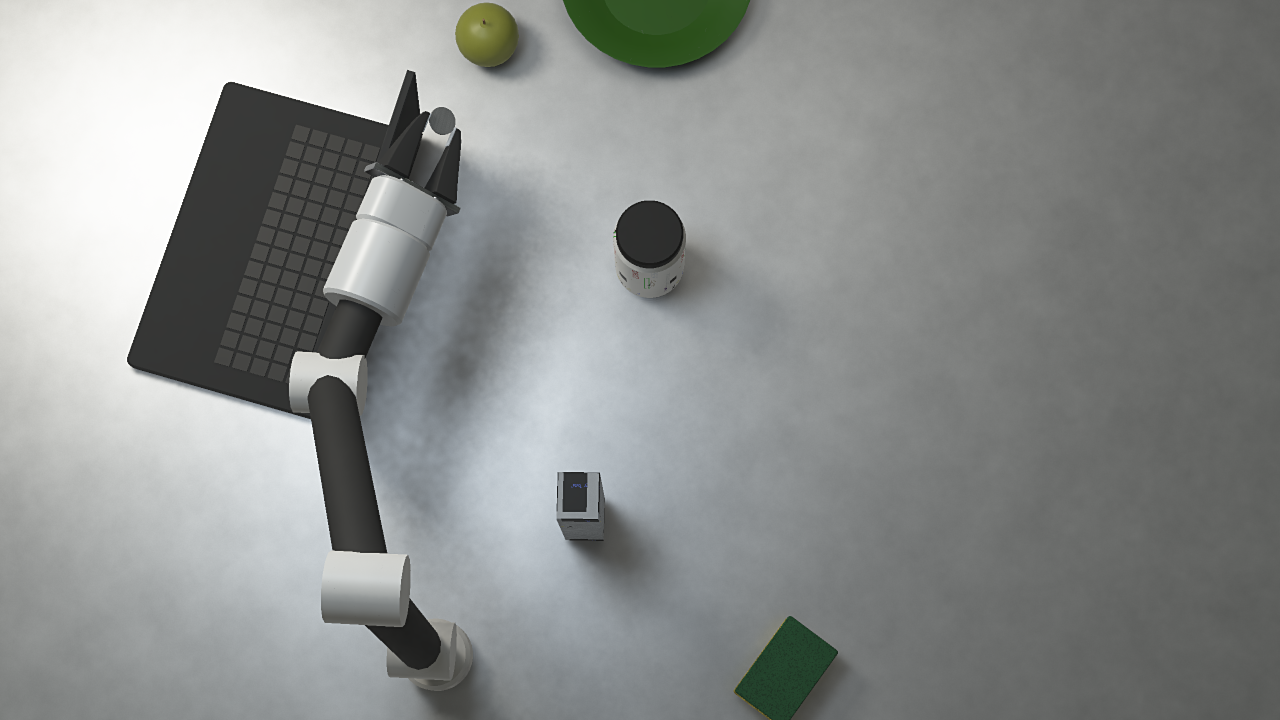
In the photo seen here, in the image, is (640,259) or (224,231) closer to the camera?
(640,259)

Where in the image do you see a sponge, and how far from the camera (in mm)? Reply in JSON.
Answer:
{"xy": [785, 671], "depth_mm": 1726}

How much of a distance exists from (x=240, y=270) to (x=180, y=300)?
0.068 meters

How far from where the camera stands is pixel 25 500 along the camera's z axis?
1.802m

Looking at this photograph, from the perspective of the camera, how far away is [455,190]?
157.4cm

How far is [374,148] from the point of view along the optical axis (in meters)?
1.862

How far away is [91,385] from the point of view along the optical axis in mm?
1826

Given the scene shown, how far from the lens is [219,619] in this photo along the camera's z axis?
1.777 meters

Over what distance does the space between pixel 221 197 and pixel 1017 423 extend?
847 mm

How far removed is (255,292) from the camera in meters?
1.832

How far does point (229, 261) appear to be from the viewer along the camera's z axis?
183.9 cm

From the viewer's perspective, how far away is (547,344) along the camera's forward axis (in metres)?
1.832

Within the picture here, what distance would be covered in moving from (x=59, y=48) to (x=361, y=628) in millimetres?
697

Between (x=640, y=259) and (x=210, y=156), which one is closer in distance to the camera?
(x=640, y=259)

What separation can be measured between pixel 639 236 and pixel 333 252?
13.18 inches

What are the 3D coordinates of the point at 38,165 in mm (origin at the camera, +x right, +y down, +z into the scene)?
(-628, -203, 1874)

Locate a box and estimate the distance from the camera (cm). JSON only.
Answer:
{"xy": [580, 506], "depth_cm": 161.5}

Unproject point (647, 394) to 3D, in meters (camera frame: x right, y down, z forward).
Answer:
(0.008, 0.035, 1.820)
